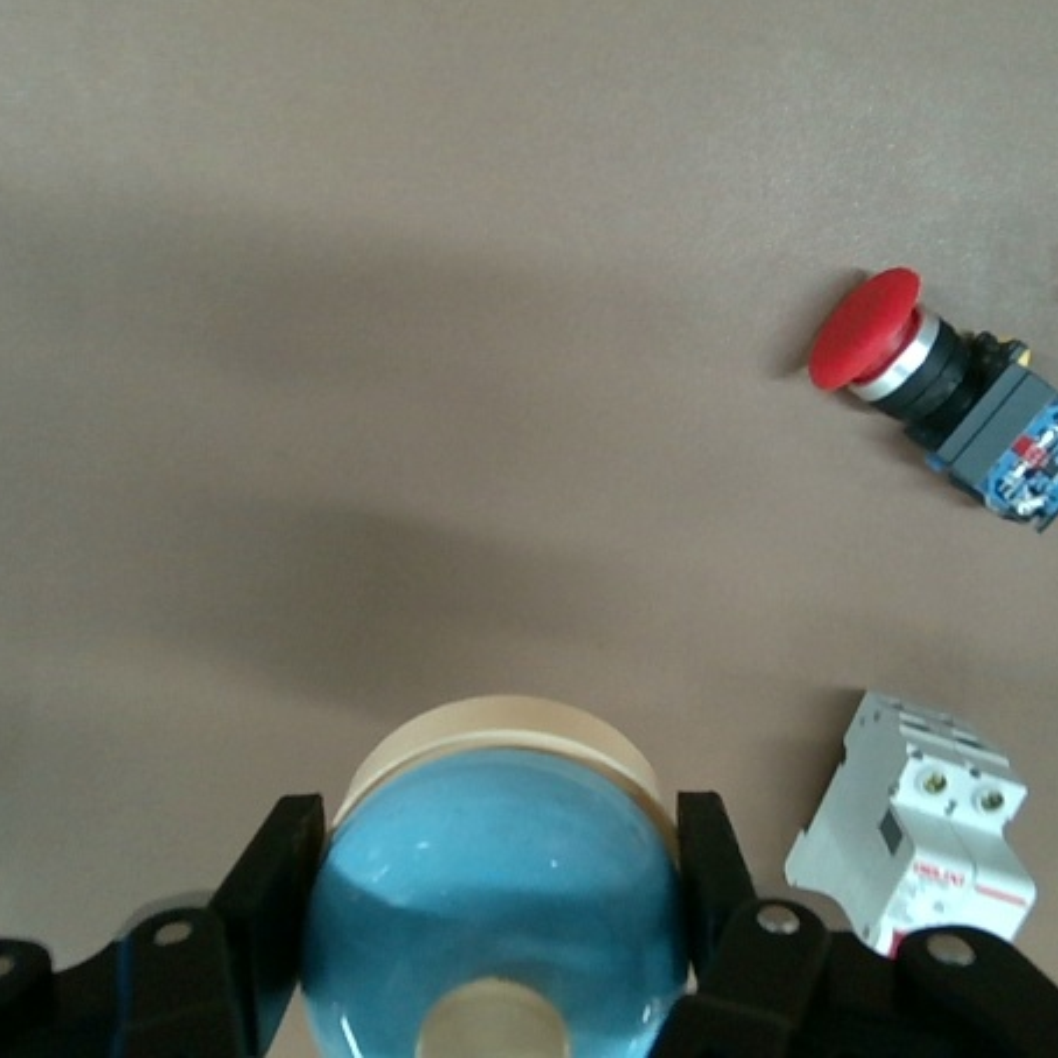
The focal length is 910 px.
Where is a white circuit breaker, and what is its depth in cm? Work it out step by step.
Position in the image: (907, 847)
Opposite edges: (826, 792), (1033, 890)
Size in pixels = sqrt((1033 - 826)^2 + (890 - 792)^2) = 229 px
Physical size ≈ 6.4 cm
Distance from the camera = focal length * physical size / size in pixels = 910 * 6.4 / 229 = 25.4 cm
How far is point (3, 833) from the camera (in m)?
0.324
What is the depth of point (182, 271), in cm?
26.6
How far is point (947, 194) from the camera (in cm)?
25.1
